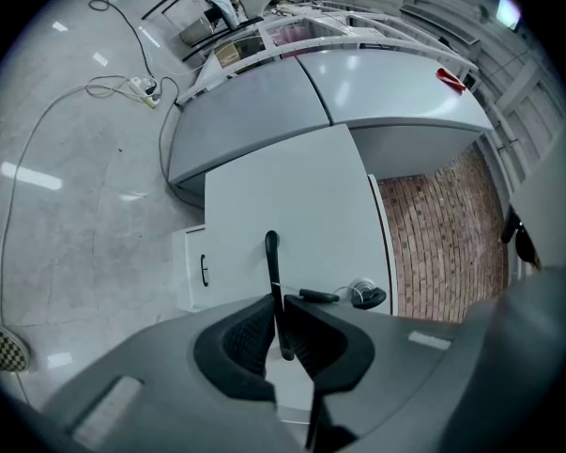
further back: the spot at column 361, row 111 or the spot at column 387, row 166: spot at column 387, row 166
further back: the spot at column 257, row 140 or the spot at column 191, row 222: spot at column 191, row 222
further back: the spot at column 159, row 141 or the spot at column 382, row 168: spot at column 382, row 168
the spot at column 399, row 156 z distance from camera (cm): 52.4
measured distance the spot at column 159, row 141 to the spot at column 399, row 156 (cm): 112.6
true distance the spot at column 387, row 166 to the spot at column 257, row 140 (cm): 67.3
